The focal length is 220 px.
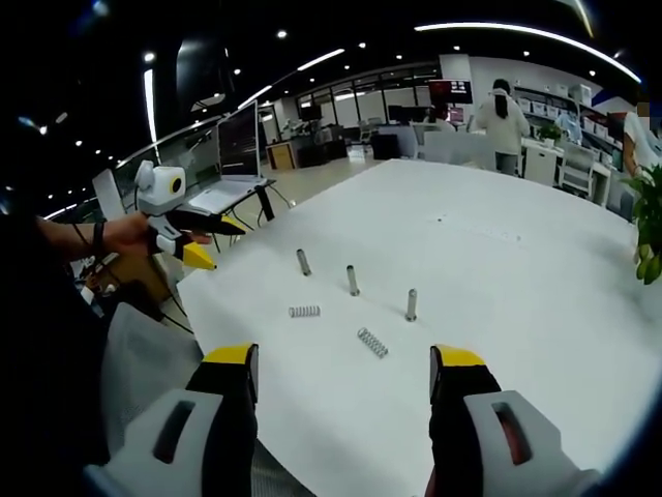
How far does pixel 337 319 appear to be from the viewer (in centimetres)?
33.3

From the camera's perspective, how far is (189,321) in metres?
0.374

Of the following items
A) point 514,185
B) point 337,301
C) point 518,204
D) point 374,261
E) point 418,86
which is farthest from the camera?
point 418,86

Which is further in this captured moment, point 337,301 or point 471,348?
point 337,301

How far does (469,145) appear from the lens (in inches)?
40.05

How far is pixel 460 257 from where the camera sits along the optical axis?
1.283 feet

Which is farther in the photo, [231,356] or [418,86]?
[418,86]

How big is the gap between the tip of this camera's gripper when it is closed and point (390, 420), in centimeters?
15.4

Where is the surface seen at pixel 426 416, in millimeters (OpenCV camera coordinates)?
(99, 186, 183)

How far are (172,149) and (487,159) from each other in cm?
674.0

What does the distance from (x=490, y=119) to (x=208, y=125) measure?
635.9 cm

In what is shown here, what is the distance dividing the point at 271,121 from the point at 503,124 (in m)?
5.674

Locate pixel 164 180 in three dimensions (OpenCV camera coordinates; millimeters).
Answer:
(-239, -99, 217)

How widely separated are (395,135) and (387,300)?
4688mm

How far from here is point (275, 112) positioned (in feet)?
16.768

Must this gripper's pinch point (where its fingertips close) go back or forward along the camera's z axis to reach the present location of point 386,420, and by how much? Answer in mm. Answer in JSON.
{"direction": "forward", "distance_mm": 66}

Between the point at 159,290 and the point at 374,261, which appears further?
the point at 159,290

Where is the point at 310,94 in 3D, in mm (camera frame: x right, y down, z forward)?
(-812, -4469, 4991)

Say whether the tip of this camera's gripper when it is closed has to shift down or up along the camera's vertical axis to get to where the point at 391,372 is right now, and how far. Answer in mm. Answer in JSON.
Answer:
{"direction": "down", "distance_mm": 90}

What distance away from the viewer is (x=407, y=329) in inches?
11.48

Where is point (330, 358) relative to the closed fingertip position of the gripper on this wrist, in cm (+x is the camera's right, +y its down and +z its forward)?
(-1.6, 8.4, 15.2)

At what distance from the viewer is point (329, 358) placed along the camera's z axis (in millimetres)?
277

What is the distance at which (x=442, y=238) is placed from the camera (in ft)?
1.488

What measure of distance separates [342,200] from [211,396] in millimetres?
719

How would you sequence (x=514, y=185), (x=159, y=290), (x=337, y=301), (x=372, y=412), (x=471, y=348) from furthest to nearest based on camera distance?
(x=159, y=290), (x=514, y=185), (x=337, y=301), (x=471, y=348), (x=372, y=412)

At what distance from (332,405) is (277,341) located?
0.451ft

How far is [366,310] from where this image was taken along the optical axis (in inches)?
13.29
